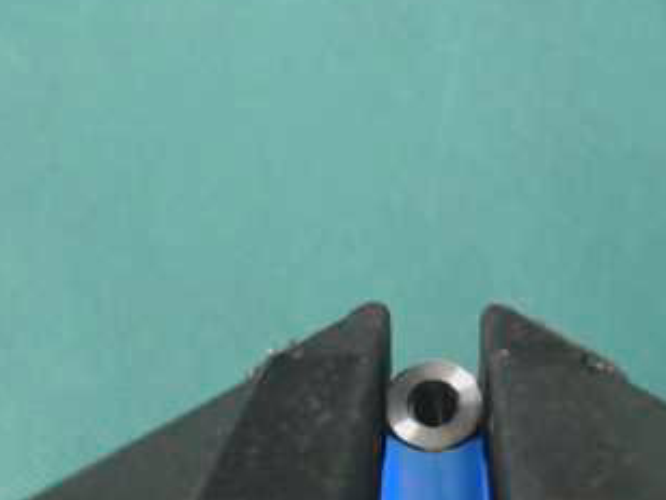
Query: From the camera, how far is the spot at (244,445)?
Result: Roughly 110 mm.
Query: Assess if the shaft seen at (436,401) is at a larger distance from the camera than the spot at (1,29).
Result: No.
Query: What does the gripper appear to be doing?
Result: It appears to be holding a blue object with a metal end between its two fingers.
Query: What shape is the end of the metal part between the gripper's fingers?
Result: A round ring
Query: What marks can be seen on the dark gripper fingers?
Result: They have small pale scuffs and specks, including along their sloping outer edges.
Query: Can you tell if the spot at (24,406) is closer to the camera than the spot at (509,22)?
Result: Yes.
